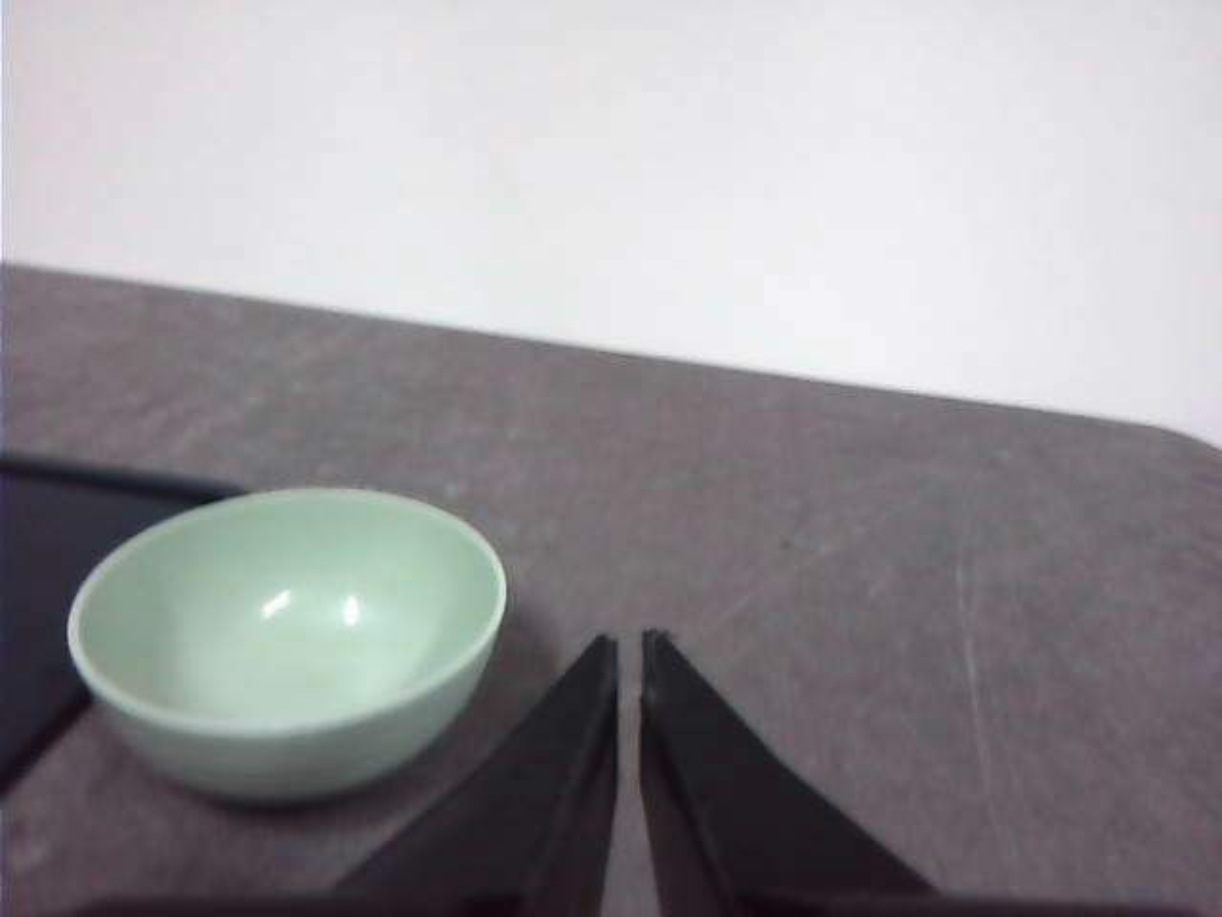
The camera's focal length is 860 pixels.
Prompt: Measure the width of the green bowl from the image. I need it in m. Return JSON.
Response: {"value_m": 0.124}

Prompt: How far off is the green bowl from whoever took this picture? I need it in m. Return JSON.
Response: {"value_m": 0.351}

